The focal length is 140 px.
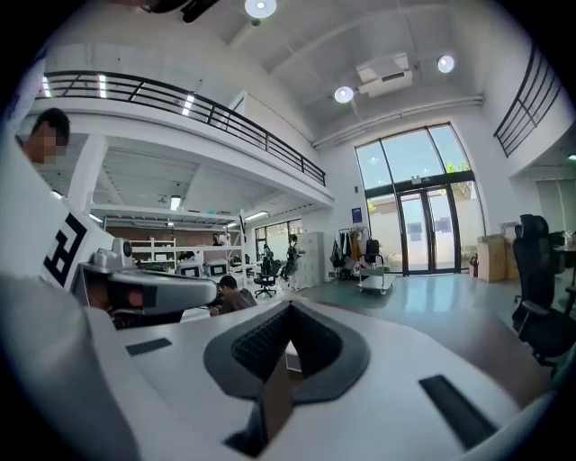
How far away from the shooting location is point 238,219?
198.9 centimetres

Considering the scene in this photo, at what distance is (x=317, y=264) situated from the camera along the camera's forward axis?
4465 mm

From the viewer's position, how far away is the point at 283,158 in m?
3.37

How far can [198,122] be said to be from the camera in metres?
1.40

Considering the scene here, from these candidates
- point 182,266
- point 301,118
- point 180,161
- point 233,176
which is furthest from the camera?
point 301,118

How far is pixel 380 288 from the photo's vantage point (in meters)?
2.34

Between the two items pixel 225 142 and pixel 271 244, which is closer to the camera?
pixel 225 142

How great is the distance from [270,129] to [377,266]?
484.9 centimetres

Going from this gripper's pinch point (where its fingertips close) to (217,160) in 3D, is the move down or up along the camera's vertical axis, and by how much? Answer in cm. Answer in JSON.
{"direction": "up", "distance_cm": 112.4}

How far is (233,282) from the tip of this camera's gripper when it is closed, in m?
1.50

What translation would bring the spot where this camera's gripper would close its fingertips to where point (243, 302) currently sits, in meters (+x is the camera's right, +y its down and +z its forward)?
(-0.452, 0.619, 1.096)

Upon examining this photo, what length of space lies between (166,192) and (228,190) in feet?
5.41

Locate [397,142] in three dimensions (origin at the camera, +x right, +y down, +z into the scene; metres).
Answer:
(3.550, -3.011, 3.329)

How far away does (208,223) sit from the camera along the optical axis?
84.34 inches

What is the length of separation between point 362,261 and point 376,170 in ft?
9.91

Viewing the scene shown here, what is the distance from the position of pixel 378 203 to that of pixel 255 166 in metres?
3.81

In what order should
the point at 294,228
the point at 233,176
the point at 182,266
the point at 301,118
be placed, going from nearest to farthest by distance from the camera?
1. the point at 182,266
2. the point at 233,176
3. the point at 301,118
4. the point at 294,228

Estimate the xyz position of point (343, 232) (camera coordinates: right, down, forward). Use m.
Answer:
(1.673, -0.011, 4.147)

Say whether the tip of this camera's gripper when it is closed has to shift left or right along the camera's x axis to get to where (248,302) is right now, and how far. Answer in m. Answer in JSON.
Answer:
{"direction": "left", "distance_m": 0.408}

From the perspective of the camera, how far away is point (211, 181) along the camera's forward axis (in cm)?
270.7

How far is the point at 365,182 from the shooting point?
409.2 cm

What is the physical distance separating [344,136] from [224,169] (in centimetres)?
430.2

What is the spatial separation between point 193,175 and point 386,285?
4.56m

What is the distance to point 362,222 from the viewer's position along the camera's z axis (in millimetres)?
3936

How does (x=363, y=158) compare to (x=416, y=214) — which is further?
(x=363, y=158)

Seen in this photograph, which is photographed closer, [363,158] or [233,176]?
[233,176]

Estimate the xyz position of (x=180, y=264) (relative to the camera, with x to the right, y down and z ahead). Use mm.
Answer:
(-1427, 404, 1459)
